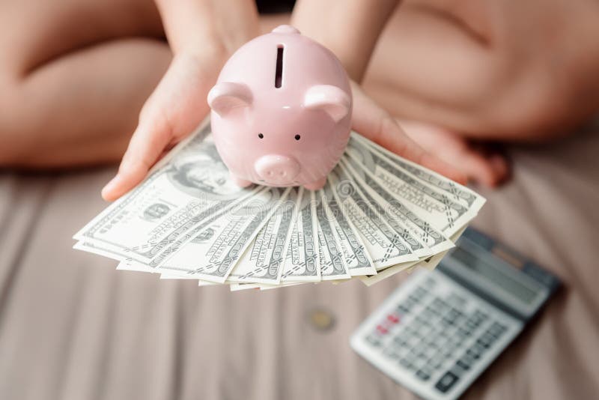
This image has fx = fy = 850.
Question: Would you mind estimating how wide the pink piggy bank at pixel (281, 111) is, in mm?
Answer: 91

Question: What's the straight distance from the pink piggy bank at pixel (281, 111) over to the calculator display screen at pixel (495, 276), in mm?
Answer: 314

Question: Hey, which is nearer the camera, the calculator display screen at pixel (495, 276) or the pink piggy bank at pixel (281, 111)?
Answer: pink piggy bank

